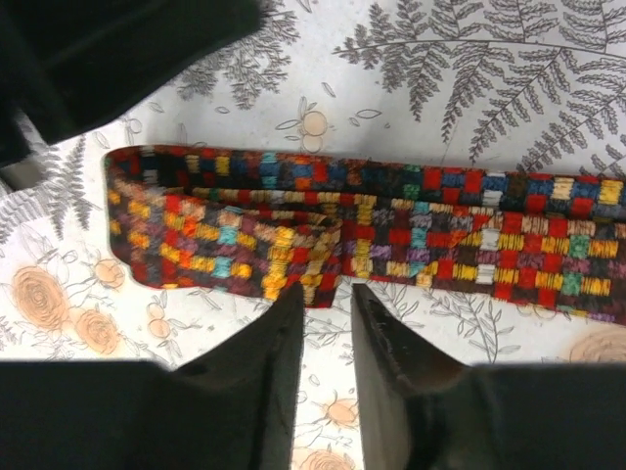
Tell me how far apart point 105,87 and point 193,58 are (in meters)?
0.032

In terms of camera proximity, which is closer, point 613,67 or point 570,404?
point 570,404

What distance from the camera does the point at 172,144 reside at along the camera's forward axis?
7.53 inches

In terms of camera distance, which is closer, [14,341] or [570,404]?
[570,404]

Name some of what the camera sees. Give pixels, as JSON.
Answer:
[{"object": "tie", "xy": [422, 230]}]

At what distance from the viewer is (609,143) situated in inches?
5.42

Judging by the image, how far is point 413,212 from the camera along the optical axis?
0.509 feet

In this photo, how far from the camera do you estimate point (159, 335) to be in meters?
0.224

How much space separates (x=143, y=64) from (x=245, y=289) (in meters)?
0.083

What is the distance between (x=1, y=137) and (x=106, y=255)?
127mm

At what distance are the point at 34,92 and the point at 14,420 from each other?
0.105 metres

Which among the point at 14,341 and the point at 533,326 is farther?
the point at 14,341

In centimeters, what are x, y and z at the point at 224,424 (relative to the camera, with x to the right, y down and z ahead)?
(-1.0, 2.2, 5.0)

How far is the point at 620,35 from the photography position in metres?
0.129

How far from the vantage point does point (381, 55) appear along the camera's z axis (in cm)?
15.3

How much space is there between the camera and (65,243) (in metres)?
0.228

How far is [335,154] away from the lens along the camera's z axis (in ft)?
0.554

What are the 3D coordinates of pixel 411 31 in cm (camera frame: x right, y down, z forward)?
(3.5, -7.2, 14.8)
